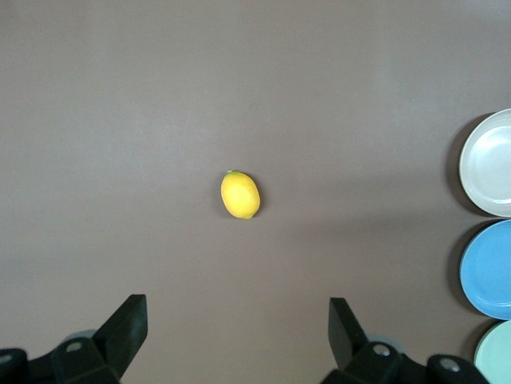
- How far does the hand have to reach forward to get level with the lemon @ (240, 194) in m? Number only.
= 0.369
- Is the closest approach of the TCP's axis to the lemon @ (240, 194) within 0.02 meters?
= no
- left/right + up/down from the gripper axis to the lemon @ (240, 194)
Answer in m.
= left: 0.020, then up: 0.033
